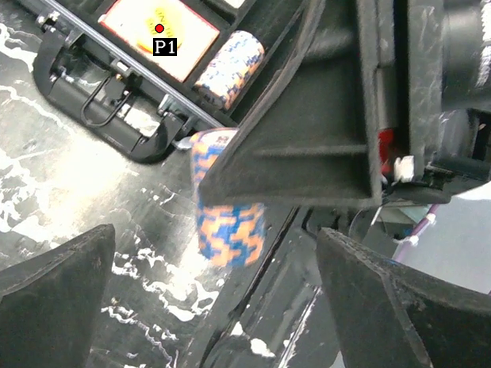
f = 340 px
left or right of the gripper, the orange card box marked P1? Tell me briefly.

My answer: left.

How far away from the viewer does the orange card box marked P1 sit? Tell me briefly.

30.4 cm from the camera.

